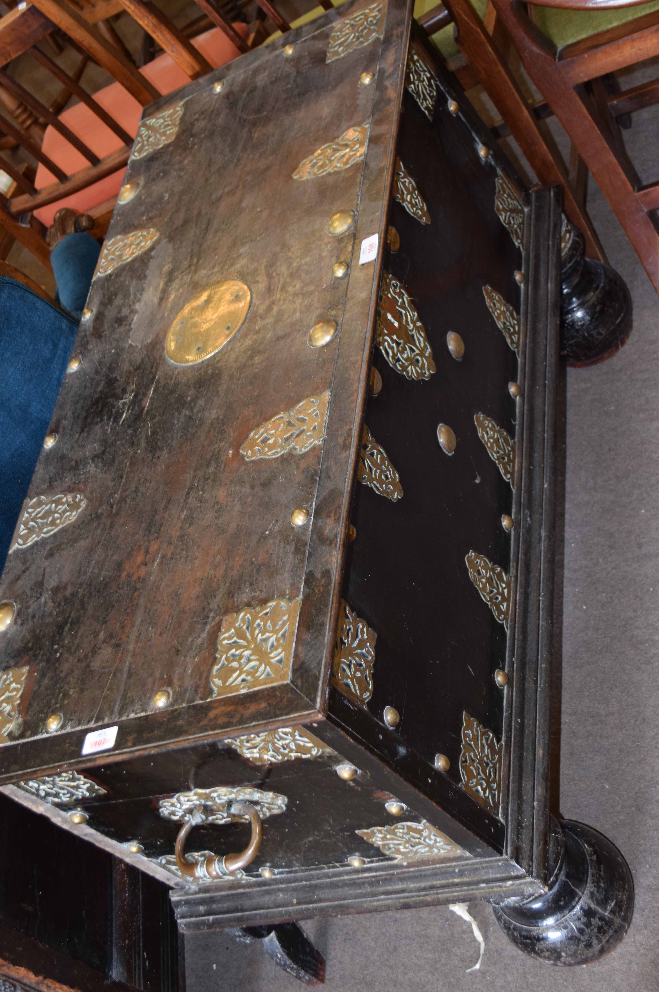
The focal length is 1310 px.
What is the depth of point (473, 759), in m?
1.334
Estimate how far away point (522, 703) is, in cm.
143.3
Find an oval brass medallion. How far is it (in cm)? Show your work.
Location: (208, 321)
Opposite edges: (170, 358), (245, 285)
Apparent span = sqrt((245 - 170)^2 + (358 - 285)^2) = 105 px
Actual span: about 11.6 cm
Depth = focal length * actual span / apparent span = 1310 * 11.6 / 105 = 144.7 cm
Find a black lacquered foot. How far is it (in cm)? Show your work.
Location: (591, 305)
Opposite edges: (564, 218), (600, 361)
Apparent span = sqrt((600 - 564)^2 + (361 - 218)^2) = 147 px
Actual span: about 19.9 cm
Depth = focal length * actual span / apparent span = 1310 * 19.9 / 147 = 177.3 cm
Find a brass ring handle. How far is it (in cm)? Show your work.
Location: (219, 861)
Opposite edges: (178, 868), (262, 823)
Apparent span = sqrt((262 - 178)^2 + (868 - 823)^2) = 95 px
Actual span: about 9.3 cm
Depth = focal length * actual span / apparent span = 1310 * 9.3 / 95 = 128.2 cm
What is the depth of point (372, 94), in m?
1.516
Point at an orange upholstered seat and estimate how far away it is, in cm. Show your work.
Location: (124, 117)
Opposite edges: (35, 210), (245, 24)
Apparent span = sqrt((245 - 35)^2 + (210 - 24)^2) = 281 px
Actual span: about 43.9 cm
Depth = focal length * actual span / apparent span = 1310 * 43.9 / 281 = 204.7 cm
